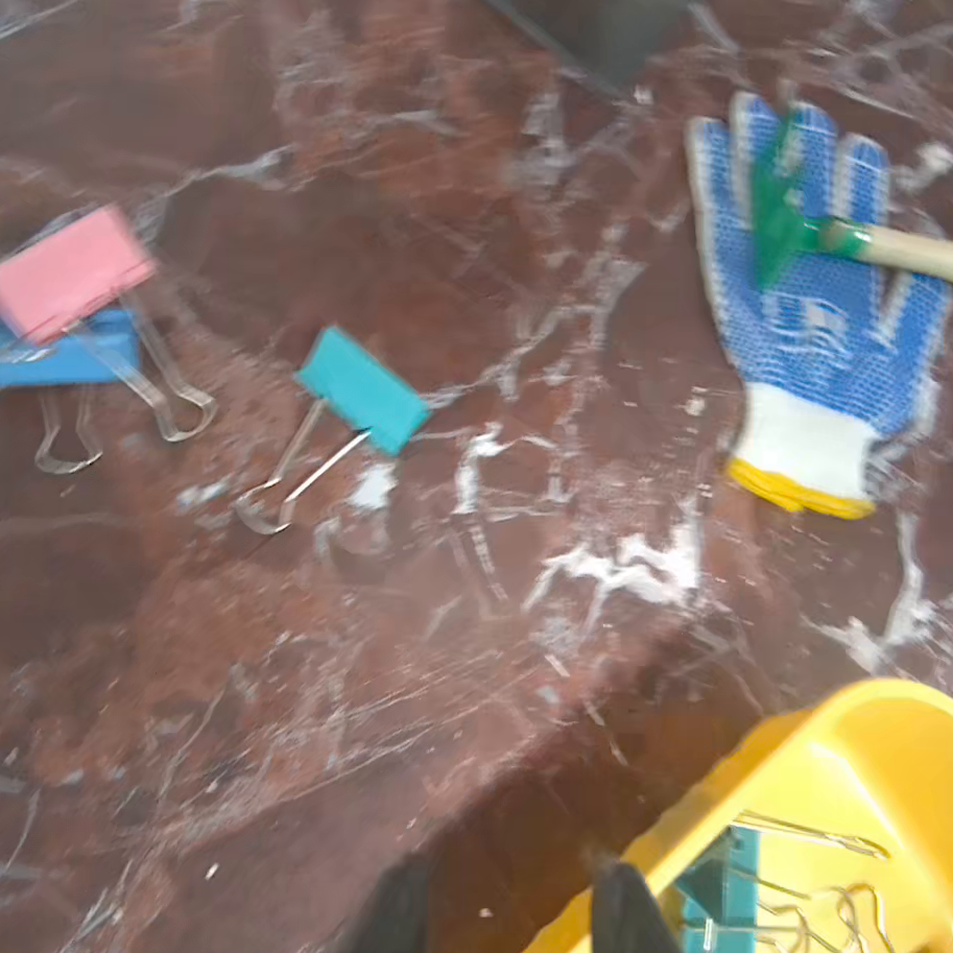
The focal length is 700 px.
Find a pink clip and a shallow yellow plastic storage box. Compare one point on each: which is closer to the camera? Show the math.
Pink clip: at (63, 279), depth ≈ 25.1 cm
Shallow yellow plastic storage box: at (883, 765), depth ≈ 29.5 cm
Depths: 25.1 < 29.5
Answer: pink clip
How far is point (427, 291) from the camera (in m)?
0.322
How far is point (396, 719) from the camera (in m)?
0.271
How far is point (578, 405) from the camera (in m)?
0.324
